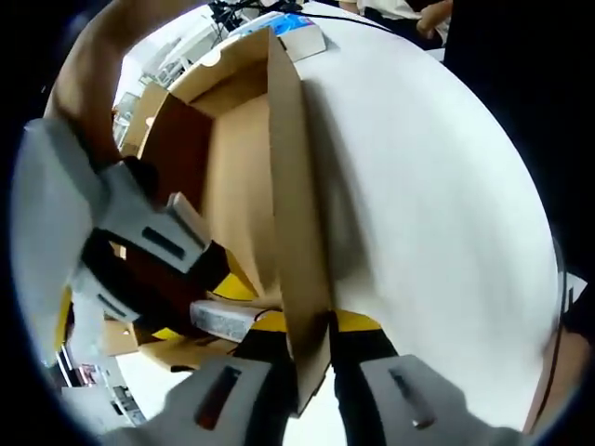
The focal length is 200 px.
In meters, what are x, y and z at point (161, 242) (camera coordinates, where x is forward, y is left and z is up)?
(0.078, 0.075, -0.008)

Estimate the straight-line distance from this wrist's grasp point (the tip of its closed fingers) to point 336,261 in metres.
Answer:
0.041

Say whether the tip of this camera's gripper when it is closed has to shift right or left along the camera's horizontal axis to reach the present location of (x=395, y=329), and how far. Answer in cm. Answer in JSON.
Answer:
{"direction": "right", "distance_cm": 6.8}

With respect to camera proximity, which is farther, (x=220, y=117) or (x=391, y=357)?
(x=220, y=117)

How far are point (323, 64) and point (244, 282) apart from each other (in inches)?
10.73

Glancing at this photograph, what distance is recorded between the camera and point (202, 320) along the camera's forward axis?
0.143m

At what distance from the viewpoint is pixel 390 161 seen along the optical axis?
0.149 meters

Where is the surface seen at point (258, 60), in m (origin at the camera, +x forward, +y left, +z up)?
(0.157, 0.057, 0.186)

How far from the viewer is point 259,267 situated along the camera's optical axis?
166 millimetres

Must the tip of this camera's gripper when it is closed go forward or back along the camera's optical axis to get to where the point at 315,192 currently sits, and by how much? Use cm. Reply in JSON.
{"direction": "forward", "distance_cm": 3.3}

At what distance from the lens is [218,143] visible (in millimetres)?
215

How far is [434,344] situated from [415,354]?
0.018m

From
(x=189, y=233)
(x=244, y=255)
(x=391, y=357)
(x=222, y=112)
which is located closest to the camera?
(x=391, y=357)

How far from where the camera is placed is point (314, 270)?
0.114 metres

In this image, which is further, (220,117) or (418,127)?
(220,117)

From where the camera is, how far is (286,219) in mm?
84

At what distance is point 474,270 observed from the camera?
0.111 metres

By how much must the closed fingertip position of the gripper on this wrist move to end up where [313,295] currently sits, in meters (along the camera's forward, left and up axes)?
(-0.020, -0.005, 0.012)

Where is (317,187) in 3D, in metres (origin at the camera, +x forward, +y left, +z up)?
(0.165, -0.006, 0.033)

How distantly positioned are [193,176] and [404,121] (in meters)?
0.240

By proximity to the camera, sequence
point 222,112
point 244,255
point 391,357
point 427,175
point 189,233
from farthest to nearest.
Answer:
point 222,112 → point 244,255 → point 427,175 → point 189,233 → point 391,357

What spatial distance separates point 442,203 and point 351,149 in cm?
9.0

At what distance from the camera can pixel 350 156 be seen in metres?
0.161

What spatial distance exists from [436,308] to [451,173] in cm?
11.1

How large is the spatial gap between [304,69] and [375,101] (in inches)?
4.78

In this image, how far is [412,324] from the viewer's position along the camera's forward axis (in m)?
0.121
